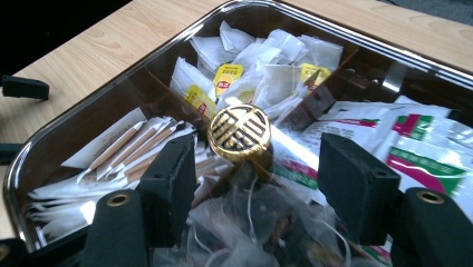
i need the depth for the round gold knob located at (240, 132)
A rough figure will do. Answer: 13 cm
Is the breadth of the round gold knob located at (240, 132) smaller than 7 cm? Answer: yes
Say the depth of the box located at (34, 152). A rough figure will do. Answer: 17 cm
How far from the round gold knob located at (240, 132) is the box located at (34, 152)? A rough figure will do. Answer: 15 cm
